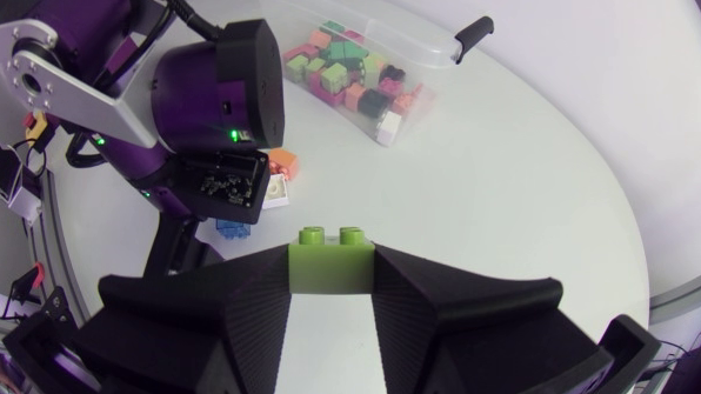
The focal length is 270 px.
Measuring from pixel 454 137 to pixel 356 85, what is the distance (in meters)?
0.174

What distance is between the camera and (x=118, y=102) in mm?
84

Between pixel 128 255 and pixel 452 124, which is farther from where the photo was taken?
pixel 452 124

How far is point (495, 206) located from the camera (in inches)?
13.00

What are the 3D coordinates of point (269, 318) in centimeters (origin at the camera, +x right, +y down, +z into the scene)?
(-2.3, 3.5, 6.9)

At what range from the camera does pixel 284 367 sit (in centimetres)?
23.0

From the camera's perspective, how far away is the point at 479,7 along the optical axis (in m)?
0.432

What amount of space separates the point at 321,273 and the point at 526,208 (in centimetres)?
36.1

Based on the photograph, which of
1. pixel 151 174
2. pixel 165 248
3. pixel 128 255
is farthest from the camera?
pixel 128 255

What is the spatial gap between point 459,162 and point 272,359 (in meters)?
0.348

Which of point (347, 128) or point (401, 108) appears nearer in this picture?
point (401, 108)

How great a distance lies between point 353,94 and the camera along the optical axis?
311mm

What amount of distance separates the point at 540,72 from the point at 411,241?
1.647ft

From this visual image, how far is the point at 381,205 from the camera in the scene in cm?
31.7

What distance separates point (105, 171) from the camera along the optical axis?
0.968 feet

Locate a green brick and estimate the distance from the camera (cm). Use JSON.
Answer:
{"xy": [333, 260], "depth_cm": 9.4}

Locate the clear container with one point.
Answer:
(384, 68)

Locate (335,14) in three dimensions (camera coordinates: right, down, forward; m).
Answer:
(-0.011, -0.166, 0.204)

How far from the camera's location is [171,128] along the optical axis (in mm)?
115
